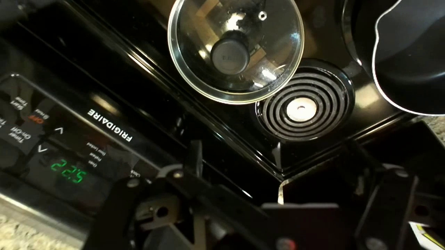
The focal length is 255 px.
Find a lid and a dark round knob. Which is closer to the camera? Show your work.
Lid: pixel (258, 43), depth ~ 40.7 cm
Dark round knob: pixel (230, 57), depth ~ 34.4 cm
Comparison: 34.4 < 40.7
Answer: dark round knob
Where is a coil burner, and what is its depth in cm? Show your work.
Location: (301, 109)
Opposite edges: (274, 135), (343, 72)
Size in pixels = sqrt((343 - 274)**2 + (135 - 72)**2) = 93 px
True size ~ 16.5 cm
Distance = focal length * true size / size in pixels = 255 * 16.5 / 93 = 45.2 cm
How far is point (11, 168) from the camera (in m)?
0.256
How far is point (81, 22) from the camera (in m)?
0.407
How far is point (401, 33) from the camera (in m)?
0.367
